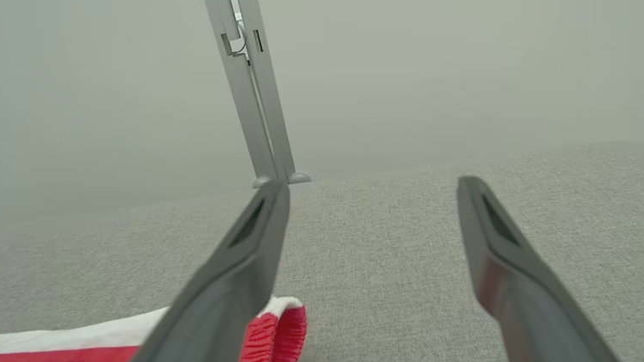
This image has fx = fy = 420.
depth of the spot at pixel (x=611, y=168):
39.0 cm.
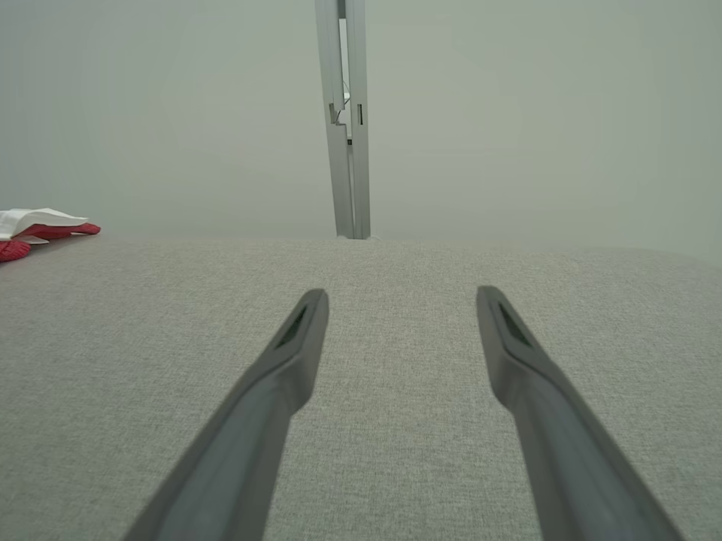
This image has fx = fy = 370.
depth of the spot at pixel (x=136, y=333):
31.6 cm.
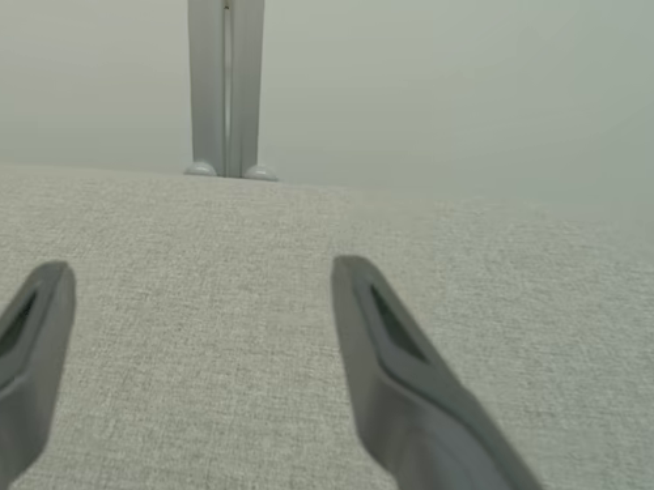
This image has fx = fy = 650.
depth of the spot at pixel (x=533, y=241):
37.5 cm.
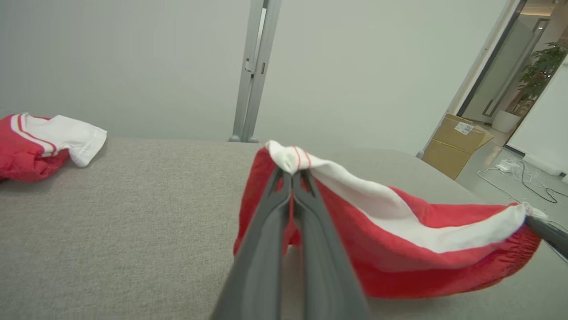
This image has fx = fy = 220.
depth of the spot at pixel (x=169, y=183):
29.6 cm.
